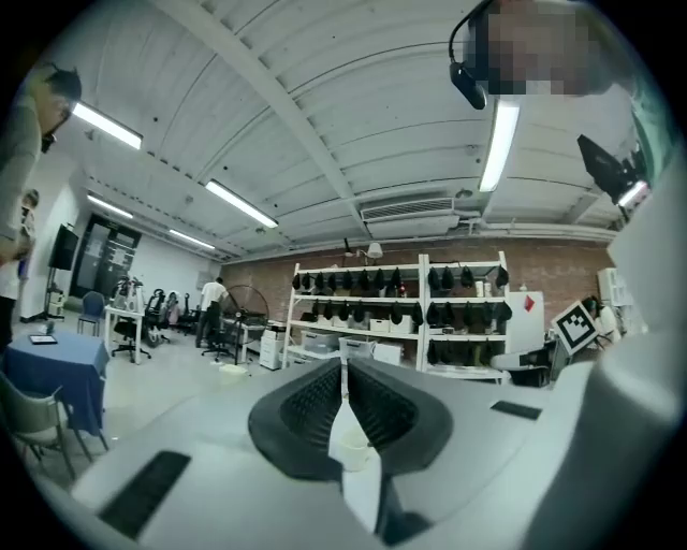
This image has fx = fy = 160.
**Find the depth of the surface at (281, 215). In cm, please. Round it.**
approx. 297cm

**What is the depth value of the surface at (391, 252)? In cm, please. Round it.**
approx. 289cm

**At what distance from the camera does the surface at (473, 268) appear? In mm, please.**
approx. 1712mm

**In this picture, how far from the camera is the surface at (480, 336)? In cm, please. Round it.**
approx. 145cm

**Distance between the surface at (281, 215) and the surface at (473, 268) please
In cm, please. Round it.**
approx. 331cm

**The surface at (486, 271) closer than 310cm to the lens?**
yes

